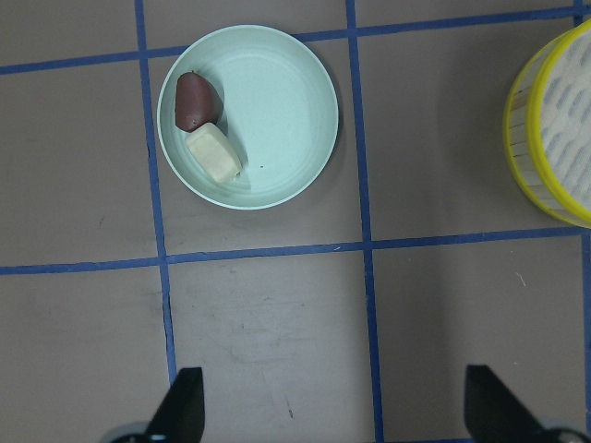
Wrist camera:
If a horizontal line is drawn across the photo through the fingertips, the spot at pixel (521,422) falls below it.
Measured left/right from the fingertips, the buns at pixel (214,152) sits 4.0 inches to the left.
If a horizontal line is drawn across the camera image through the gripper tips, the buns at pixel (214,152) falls above it.
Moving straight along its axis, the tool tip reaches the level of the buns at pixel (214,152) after 11.9 inches.
